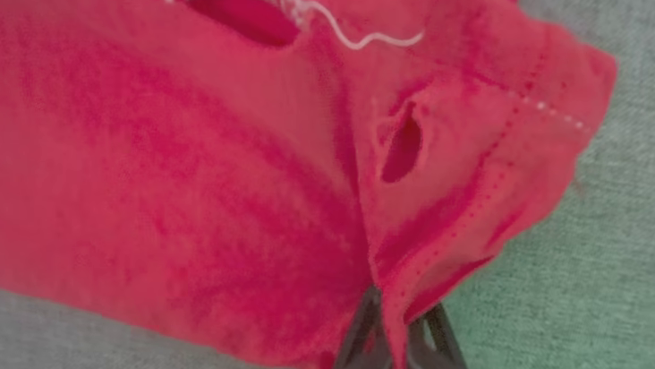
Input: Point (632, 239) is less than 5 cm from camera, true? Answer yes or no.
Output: No
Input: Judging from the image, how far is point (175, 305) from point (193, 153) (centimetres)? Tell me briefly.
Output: Around 3.6 cm.
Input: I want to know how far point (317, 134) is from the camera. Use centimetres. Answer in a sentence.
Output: I'd say 9.3 cm.
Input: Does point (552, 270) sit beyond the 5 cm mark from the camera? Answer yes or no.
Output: Yes
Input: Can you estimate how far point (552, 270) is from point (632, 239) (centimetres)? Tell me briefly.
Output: Straight line: 1.8 cm.
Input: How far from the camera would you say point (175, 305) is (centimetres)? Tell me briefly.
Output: Approximately 10.6 cm.
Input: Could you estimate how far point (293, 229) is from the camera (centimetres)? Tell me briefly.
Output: Estimated at 9.9 cm.
